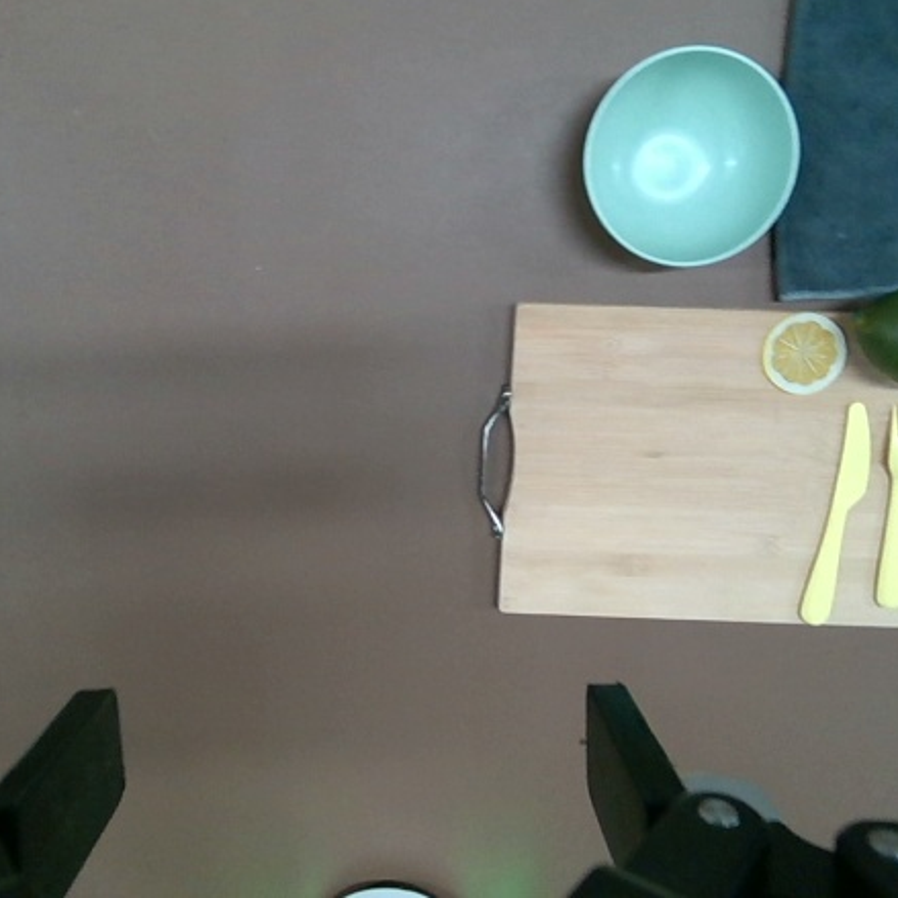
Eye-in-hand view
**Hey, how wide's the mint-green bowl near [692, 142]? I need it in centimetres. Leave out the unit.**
13.3

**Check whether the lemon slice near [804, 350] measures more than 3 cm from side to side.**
yes

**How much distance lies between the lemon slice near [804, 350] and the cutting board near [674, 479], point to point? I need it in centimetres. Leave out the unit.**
12.9

